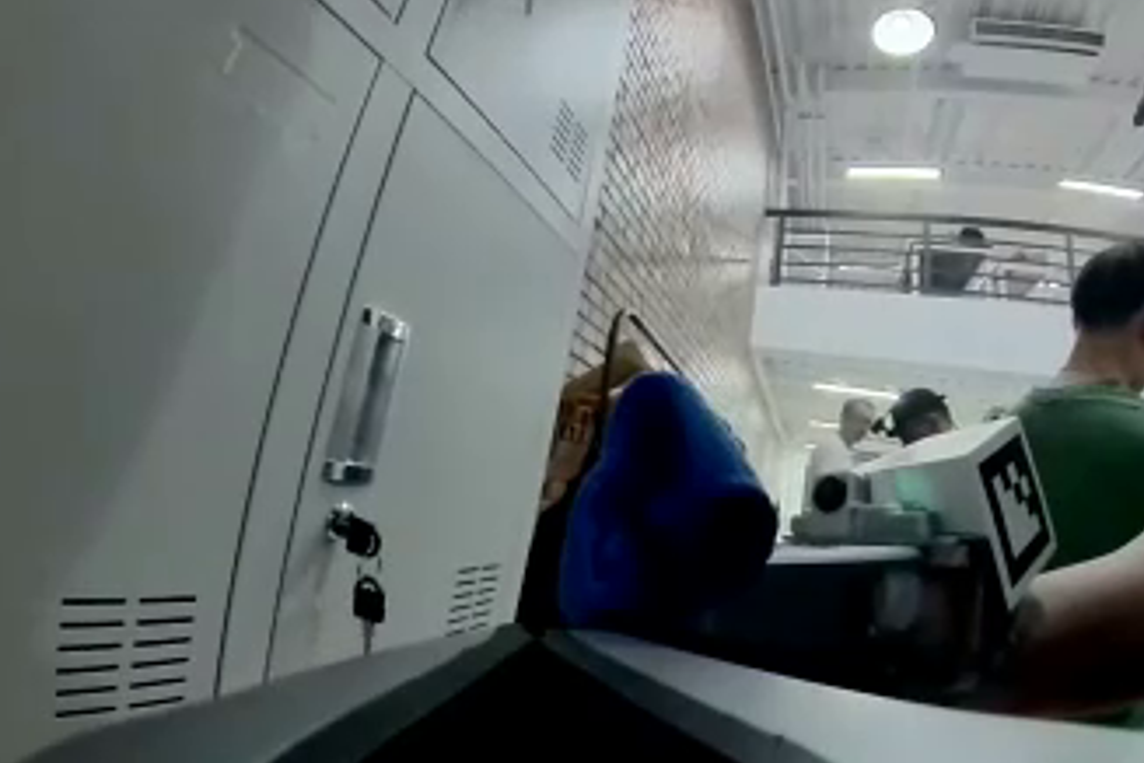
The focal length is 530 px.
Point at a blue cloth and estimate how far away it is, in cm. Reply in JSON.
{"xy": [676, 526], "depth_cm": 11.7}
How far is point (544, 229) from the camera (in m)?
0.486
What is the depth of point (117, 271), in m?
0.188
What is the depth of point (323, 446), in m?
0.293
